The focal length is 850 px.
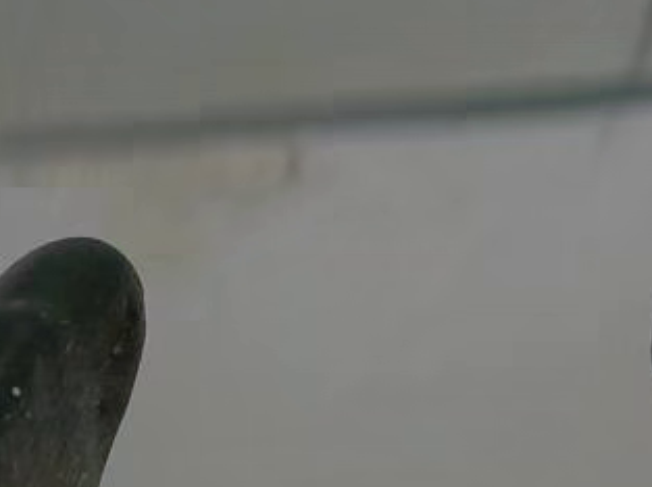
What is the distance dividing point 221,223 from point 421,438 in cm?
12.8

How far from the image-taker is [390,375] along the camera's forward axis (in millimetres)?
321

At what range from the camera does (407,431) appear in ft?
1.101

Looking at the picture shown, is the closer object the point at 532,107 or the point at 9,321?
the point at 9,321

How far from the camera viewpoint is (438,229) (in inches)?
11.60

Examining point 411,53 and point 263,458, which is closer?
point 411,53

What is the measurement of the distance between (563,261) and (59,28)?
7.61 inches

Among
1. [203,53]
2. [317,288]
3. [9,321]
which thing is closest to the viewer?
[9,321]

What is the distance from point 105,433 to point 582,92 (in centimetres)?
23.0

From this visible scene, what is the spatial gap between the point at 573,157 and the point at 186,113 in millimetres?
135

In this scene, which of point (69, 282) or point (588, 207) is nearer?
point (69, 282)

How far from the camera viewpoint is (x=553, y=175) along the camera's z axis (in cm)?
29.5

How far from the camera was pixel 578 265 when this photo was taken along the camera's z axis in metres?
0.317

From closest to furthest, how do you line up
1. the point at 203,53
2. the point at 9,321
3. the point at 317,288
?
1. the point at 9,321
2. the point at 203,53
3. the point at 317,288

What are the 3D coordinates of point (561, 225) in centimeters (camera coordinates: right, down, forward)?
(8.6, -0.7, 30.6)

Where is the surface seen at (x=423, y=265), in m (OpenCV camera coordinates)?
(0.035, 0.007, 0.300)

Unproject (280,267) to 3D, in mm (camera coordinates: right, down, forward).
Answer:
(-15, 8, 287)

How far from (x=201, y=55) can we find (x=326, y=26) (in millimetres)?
38

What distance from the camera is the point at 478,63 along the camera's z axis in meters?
0.266

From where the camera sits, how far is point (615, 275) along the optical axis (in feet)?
1.062

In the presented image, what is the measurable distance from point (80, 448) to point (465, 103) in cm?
21.2

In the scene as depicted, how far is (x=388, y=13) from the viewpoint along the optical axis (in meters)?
0.252

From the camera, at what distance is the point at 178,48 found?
24.3cm
